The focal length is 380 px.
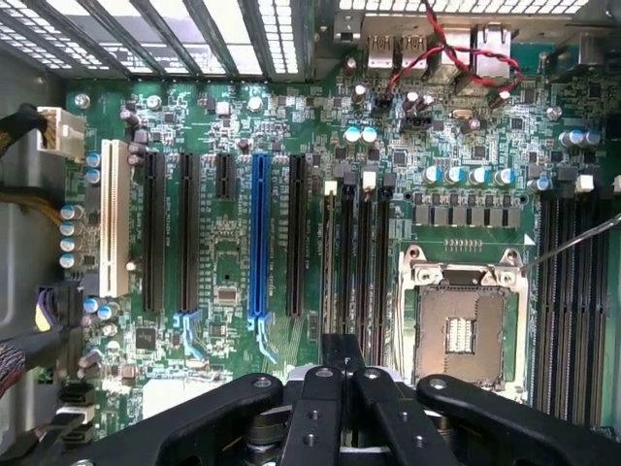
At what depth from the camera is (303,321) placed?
22.2cm

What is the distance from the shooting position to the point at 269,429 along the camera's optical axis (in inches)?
3.90

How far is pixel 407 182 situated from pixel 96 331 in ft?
0.660

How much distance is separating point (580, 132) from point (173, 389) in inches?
10.68

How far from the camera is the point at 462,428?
0.320 feet

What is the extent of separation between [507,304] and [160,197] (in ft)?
0.687

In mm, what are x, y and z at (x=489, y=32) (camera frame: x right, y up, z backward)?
(89, 101, -186)

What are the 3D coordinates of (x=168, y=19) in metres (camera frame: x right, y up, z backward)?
(-0.059, 0.091, -0.157)

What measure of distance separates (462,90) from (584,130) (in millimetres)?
77

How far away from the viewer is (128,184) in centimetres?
21.7

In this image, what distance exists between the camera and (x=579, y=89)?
0.714ft

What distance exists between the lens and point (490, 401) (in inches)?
3.72

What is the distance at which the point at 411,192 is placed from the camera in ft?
0.720

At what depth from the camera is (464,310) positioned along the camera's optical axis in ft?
0.717

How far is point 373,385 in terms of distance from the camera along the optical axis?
10.6 cm

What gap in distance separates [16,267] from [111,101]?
0.104 meters

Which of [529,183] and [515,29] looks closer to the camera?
[515,29]

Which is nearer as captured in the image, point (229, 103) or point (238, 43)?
point (238, 43)

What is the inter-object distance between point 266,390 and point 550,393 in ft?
0.654

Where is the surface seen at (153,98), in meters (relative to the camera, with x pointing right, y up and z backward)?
(-0.090, 0.080, -0.218)
